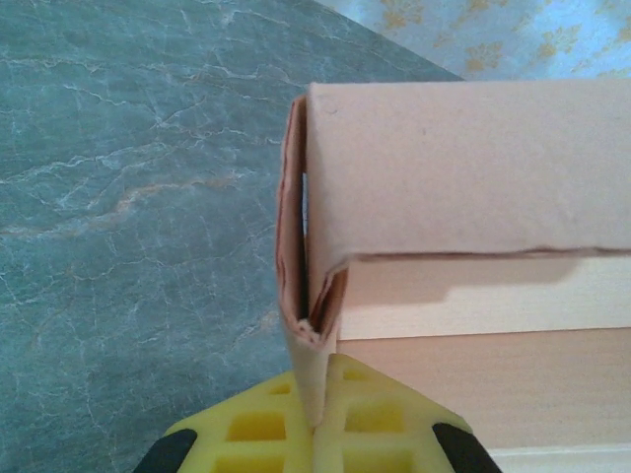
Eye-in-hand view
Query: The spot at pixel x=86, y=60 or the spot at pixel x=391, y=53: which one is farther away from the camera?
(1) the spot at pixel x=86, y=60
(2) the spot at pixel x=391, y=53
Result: 2
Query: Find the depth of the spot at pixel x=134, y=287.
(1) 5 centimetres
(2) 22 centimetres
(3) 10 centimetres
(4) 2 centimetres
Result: 2
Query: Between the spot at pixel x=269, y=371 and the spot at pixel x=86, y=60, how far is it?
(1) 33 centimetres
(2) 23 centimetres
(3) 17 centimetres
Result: 2
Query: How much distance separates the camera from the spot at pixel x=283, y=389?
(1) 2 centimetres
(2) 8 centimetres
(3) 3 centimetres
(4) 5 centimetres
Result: 2
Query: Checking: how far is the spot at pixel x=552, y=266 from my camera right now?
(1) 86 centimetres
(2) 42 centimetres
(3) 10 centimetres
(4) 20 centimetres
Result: 3
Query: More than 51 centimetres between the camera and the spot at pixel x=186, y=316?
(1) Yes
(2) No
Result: 2
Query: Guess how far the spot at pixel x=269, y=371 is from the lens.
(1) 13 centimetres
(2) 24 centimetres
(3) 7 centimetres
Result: 2
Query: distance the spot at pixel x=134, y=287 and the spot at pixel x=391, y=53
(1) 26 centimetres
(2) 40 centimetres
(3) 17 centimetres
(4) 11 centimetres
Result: 2
